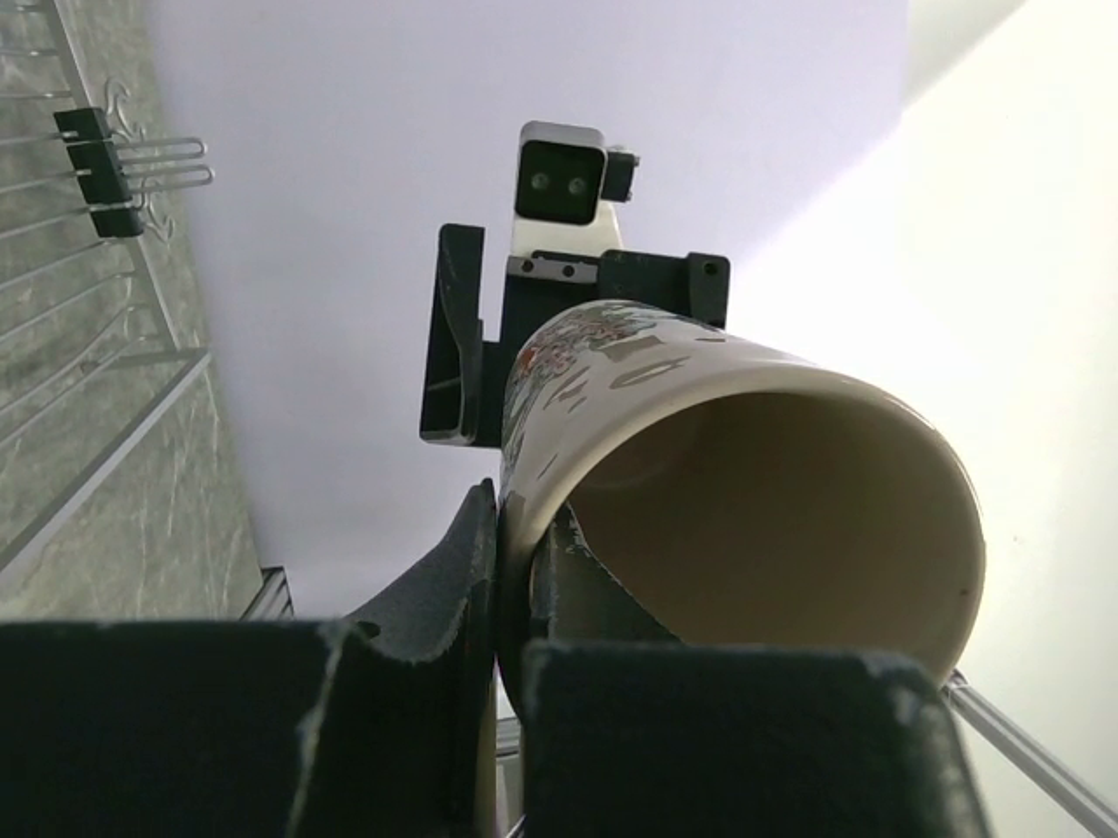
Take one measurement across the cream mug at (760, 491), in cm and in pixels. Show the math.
Actual size ~ 8.4 cm
Endpoints: (502, 504), (968, 481)
Size in the image = sqrt((968 - 502)**2 + (504 - 481)**2) = 467 px
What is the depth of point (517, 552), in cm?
11.0
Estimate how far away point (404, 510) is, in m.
0.896
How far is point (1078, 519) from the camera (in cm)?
106.3
